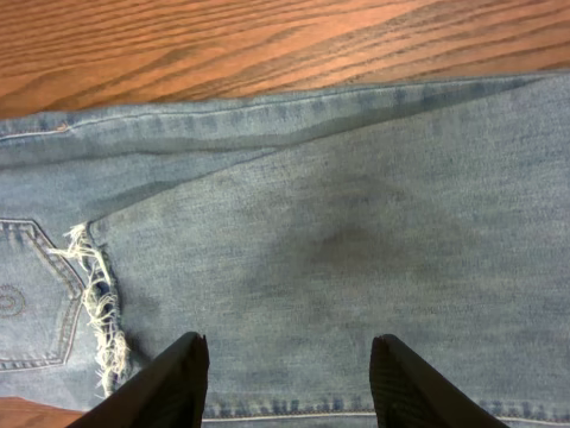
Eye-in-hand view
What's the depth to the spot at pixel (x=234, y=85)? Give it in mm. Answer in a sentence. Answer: The spot at pixel (x=234, y=85) lies at roughly 250 millimeters from the camera.
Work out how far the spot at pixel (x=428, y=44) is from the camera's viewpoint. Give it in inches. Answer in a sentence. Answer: In camera coordinates, the spot at pixel (x=428, y=44) has a depth of 8.8 inches.
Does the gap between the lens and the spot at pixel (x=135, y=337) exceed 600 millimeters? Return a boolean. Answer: false
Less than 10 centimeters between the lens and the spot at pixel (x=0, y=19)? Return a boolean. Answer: false
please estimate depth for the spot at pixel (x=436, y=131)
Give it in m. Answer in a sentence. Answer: The z-distance from the camera to the spot at pixel (x=436, y=131) is 0.219 meters.
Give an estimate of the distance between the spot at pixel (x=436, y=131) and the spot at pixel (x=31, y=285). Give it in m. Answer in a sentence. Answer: Going straight from the spot at pixel (x=436, y=131) to the spot at pixel (x=31, y=285) covers 0.287 meters.
